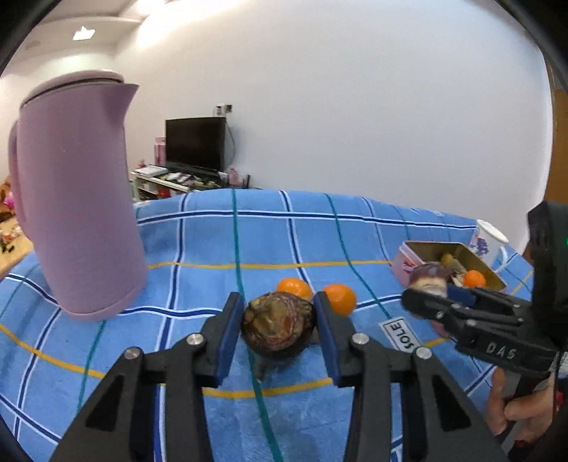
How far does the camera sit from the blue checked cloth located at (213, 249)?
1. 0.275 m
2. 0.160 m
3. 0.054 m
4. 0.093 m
1
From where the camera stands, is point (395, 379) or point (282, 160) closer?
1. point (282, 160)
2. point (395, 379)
2
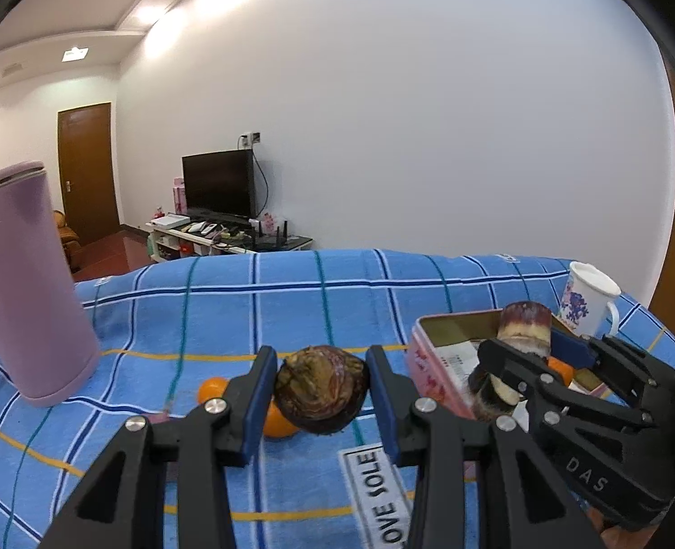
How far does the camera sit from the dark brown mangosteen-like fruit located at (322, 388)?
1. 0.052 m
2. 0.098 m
2
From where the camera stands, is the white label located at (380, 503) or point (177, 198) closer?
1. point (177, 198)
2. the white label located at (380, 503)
2
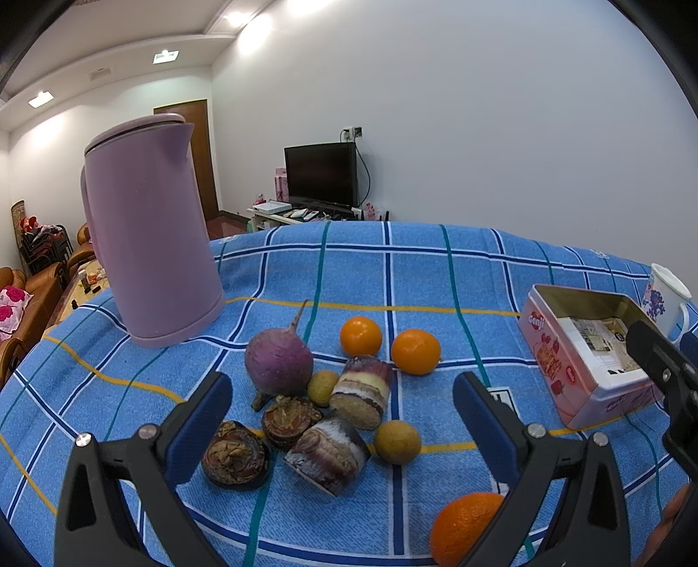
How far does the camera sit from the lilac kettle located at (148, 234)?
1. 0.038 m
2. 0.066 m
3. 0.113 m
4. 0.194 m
4
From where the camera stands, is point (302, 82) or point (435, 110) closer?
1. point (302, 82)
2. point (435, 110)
2
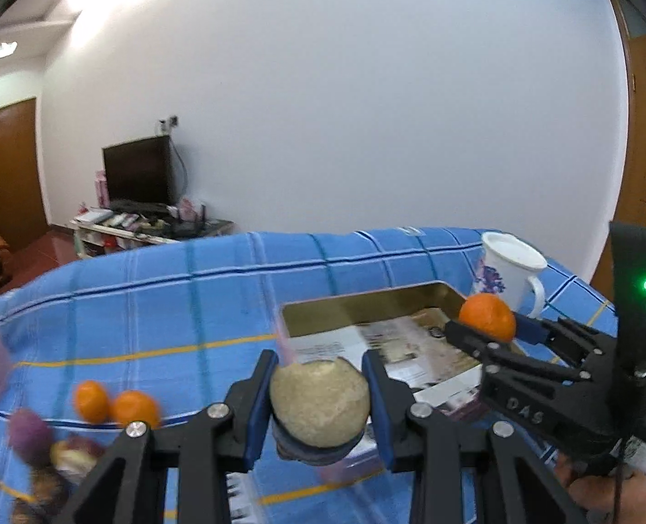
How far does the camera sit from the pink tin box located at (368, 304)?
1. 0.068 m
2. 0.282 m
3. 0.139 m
2
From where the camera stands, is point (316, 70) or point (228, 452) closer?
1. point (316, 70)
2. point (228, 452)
2
